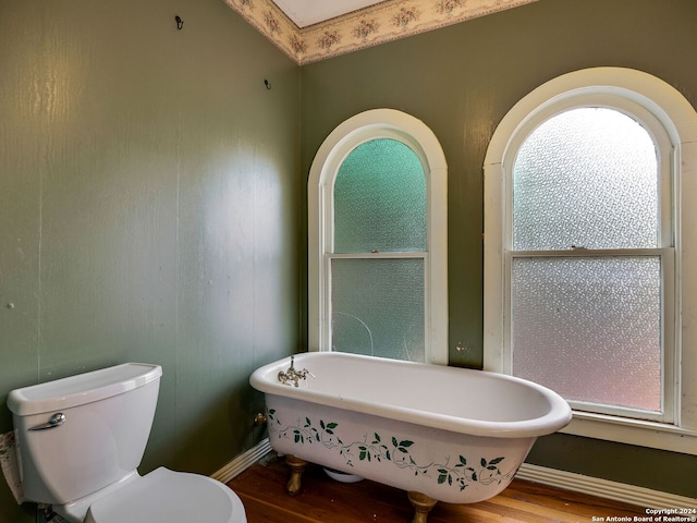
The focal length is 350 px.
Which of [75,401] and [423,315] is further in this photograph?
[423,315]

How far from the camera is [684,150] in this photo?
154 cm

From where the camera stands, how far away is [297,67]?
2.37 meters

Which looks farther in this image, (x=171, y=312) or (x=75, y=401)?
(x=171, y=312)

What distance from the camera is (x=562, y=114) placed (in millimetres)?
1817

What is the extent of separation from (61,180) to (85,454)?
0.88m

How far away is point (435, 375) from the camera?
1878 millimetres

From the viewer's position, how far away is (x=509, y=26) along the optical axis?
184cm

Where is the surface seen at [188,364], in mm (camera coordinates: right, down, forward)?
(-732, 472, 1601)

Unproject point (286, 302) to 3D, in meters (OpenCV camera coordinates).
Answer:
(-0.40, 0.26, 2.26)

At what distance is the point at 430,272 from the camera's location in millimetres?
2023

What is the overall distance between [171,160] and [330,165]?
42.2 inches

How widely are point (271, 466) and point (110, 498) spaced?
38.4 inches

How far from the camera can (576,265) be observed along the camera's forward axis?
178 cm

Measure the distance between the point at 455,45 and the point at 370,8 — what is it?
592 mm

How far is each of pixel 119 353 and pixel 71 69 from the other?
1020 millimetres

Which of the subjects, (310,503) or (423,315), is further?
(423,315)

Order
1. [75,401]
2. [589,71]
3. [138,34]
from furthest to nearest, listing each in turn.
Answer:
[589,71] → [138,34] → [75,401]

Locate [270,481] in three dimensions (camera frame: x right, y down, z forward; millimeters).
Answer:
(-399, 1125, 1788)

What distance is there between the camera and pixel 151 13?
1455mm

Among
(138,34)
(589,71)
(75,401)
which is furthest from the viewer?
(589,71)

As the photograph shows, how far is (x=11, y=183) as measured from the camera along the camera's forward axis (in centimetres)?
105

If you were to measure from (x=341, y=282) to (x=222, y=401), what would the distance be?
1001 millimetres
